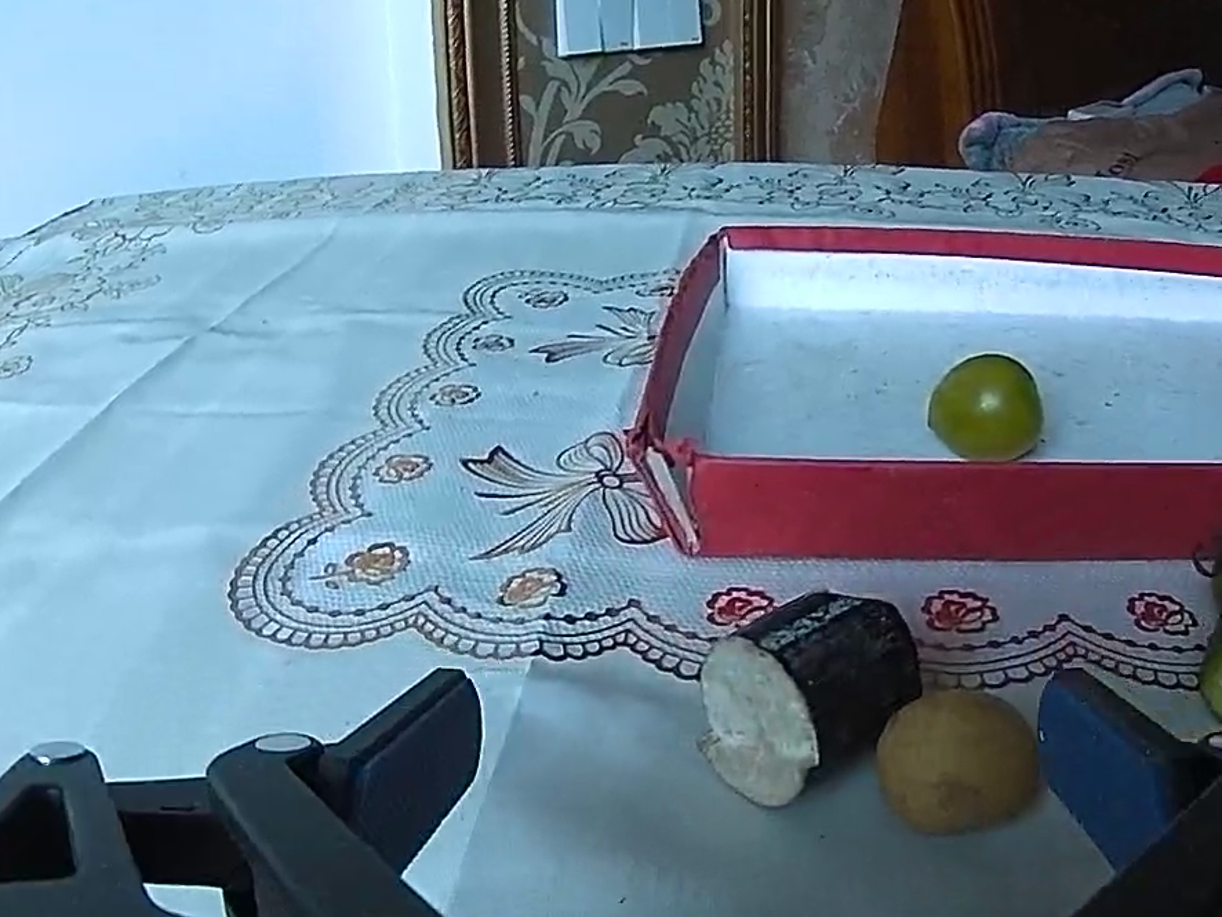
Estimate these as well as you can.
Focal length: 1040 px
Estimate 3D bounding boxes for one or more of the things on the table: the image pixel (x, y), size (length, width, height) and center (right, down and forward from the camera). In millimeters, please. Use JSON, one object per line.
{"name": "brown potato", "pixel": [952, 761], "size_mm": [29, 19, 22], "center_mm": [62, 59, 177]}

